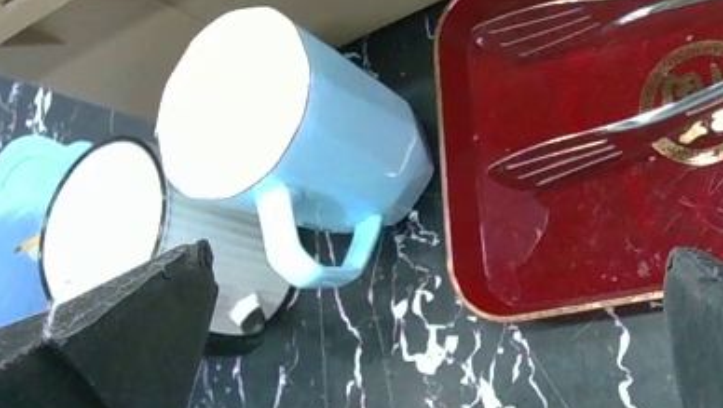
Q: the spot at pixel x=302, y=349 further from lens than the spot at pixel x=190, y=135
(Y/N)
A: Y
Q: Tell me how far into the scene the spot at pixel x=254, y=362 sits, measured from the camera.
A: 44.8 cm
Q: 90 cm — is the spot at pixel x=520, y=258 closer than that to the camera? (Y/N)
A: Y
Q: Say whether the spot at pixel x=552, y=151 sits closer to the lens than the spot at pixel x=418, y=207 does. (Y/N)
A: Y
